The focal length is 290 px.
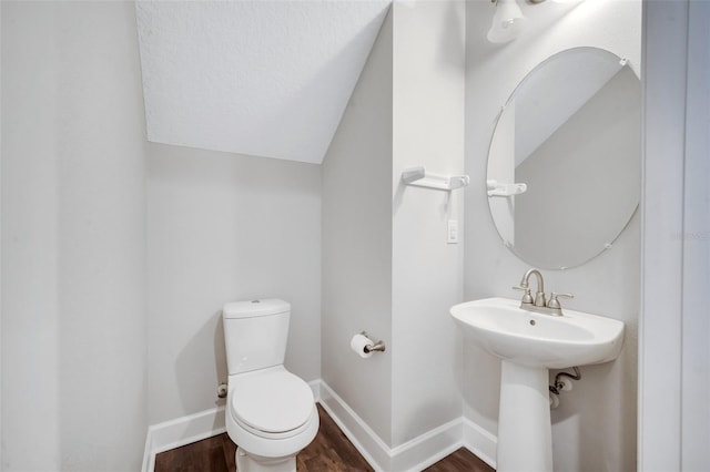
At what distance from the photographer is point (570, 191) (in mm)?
1232

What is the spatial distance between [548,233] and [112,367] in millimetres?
1613

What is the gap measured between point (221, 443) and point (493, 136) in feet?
7.19

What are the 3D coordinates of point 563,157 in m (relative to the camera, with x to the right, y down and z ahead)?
(0.89, -0.34, 1.25)

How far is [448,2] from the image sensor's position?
1551 millimetres

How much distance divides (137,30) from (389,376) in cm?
181

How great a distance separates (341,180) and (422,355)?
107 centimetres

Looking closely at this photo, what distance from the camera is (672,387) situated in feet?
1.59

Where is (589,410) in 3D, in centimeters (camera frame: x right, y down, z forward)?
(95, 71, 118)

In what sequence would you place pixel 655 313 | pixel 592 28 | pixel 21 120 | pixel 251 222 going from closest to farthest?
pixel 21 120, pixel 655 313, pixel 592 28, pixel 251 222

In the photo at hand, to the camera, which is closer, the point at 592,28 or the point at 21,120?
the point at 21,120

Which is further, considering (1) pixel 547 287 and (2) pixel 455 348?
(2) pixel 455 348

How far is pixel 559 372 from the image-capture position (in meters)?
1.24

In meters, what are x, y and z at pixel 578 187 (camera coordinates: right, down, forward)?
(0.93, -0.20, 1.21)

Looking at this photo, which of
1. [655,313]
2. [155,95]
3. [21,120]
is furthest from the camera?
[155,95]

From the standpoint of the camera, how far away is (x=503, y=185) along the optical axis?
56.6 inches

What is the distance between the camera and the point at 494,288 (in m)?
1.47

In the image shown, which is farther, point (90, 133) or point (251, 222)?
point (251, 222)

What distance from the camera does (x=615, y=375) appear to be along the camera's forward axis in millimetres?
1104

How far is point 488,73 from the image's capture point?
4.94ft

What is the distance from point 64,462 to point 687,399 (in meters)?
1.04

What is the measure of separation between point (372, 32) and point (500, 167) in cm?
92

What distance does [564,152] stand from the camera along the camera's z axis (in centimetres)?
125
